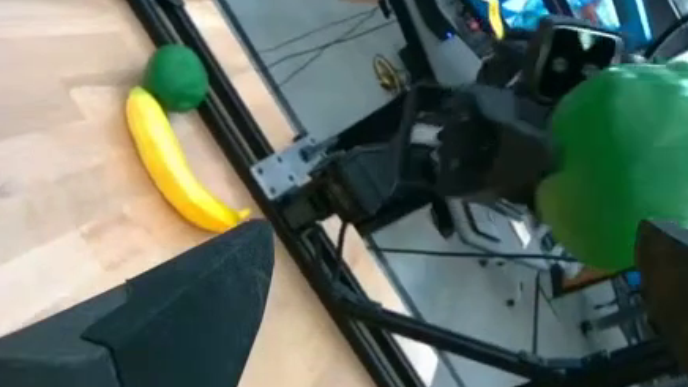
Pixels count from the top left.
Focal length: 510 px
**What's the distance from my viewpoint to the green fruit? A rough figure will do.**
roughly 569 mm

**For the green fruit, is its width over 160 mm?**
no

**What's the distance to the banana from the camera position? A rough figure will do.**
roughly 536 mm

